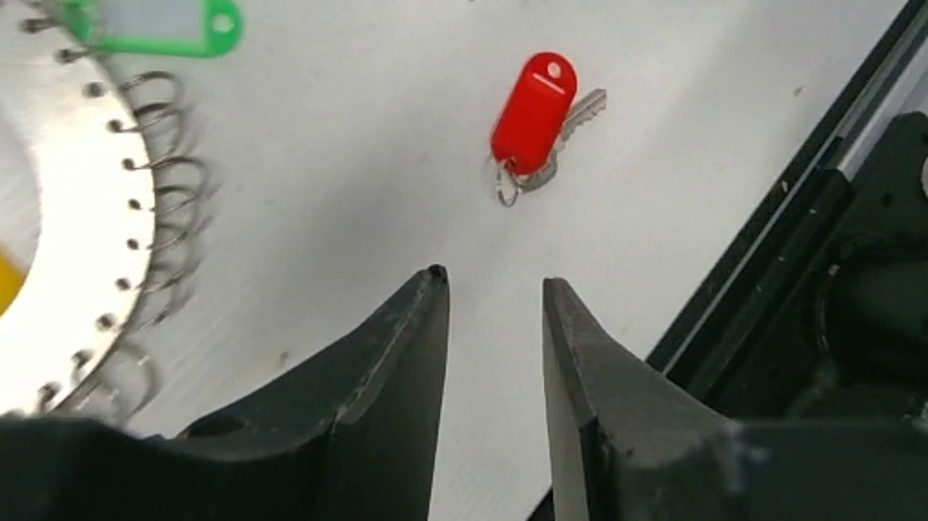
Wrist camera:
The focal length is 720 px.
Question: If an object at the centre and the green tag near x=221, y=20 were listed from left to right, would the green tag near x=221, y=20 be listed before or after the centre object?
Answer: before

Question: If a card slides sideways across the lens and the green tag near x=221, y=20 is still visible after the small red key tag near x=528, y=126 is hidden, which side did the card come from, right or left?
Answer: right

